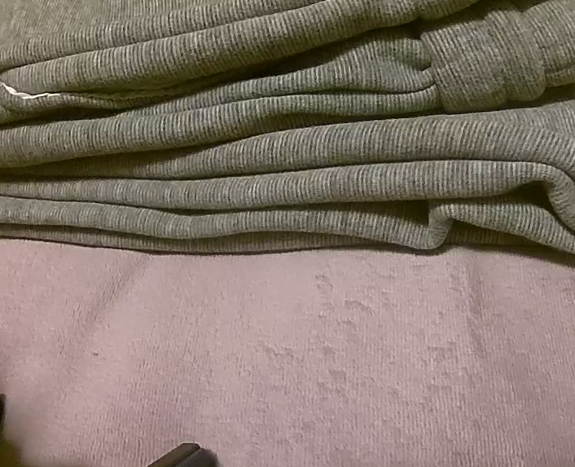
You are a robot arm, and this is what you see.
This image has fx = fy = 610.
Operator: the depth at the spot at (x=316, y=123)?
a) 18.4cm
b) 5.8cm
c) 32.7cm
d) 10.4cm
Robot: a
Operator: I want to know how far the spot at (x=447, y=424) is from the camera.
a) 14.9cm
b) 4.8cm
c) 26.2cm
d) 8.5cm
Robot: a
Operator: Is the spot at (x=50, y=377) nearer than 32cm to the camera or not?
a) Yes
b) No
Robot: a
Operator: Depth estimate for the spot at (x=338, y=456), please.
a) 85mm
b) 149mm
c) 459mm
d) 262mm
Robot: b
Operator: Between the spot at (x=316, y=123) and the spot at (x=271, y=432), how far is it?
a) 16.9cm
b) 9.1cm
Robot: b
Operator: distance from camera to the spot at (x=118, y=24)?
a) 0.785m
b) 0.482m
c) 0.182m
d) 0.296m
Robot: c
